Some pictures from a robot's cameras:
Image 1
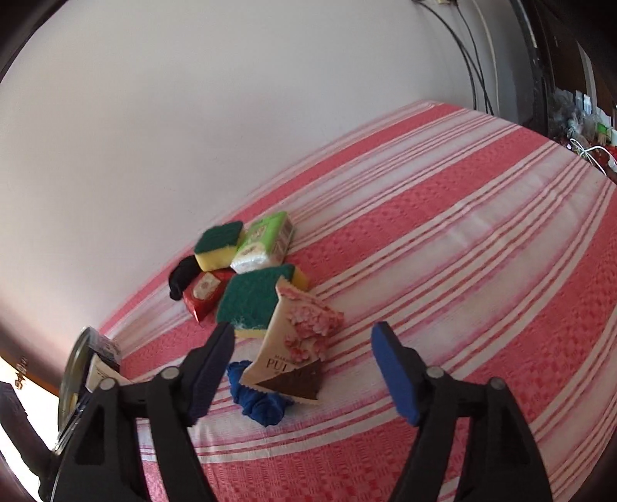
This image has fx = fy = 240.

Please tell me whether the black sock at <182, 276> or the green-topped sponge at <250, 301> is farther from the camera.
The black sock
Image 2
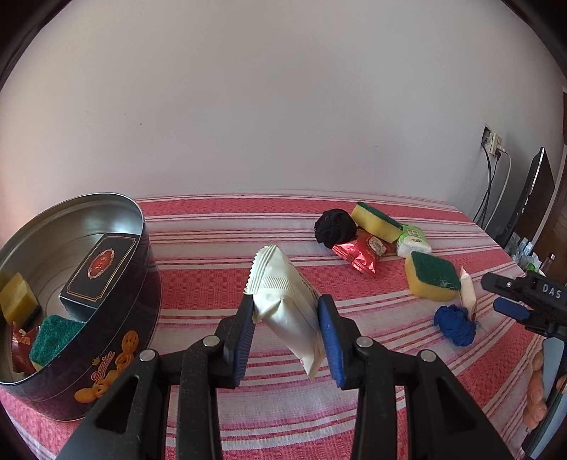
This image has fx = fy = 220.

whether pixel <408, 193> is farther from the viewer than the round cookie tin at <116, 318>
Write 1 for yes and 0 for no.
1
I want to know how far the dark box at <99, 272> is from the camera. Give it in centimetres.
11.8 centimetres
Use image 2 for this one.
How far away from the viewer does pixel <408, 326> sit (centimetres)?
18.0 centimetres
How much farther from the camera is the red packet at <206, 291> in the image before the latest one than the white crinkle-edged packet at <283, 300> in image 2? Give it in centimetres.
14.0 centimetres
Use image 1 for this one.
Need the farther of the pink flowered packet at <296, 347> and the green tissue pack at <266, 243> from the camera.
The green tissue pack
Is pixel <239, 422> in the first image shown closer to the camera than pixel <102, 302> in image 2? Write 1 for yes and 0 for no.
0
